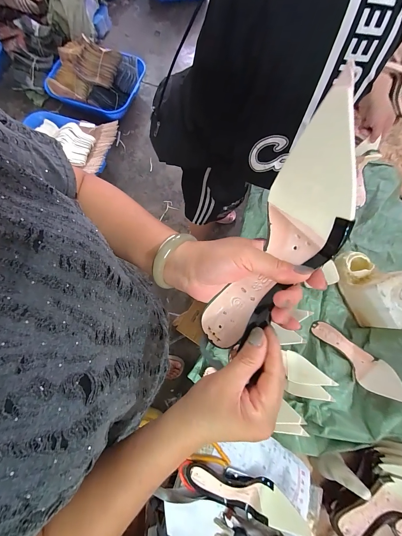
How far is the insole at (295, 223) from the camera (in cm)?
22.6
